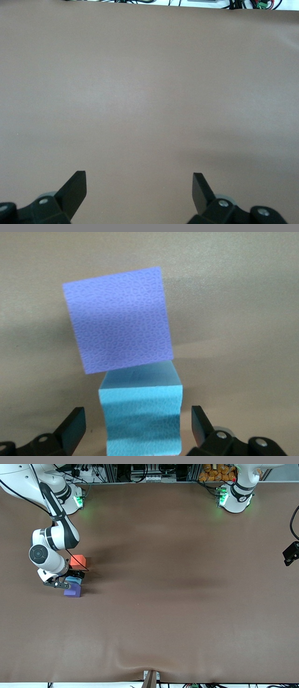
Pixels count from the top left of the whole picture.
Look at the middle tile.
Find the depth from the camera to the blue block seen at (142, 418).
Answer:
12.5 cm
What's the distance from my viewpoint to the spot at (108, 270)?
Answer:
15.7 cm
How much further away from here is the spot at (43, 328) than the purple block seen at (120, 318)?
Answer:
5.9 cm
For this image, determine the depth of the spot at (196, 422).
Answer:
13.4 cm
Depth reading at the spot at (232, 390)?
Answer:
19.2 cm
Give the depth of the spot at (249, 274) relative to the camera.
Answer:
16.3 cm
